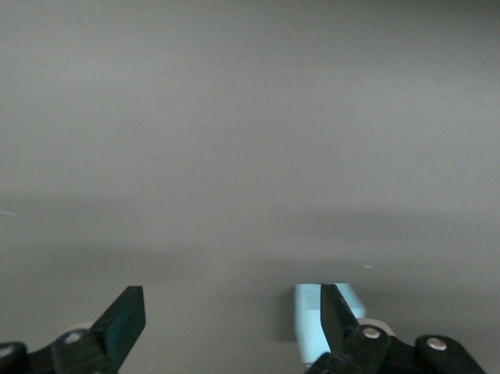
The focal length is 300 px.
What's the horizontal offset of the blue block seen at (311, 321) from the tool tip in this view in centimetres? Format: JSON Use signs: + is right.
Answer:
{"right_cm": 7.5}
By how much should the gripper move forward to bring its tips level with the blue block seen at (311, 321) in centimetres? Format: JSON
Answer:
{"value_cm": 15.8}
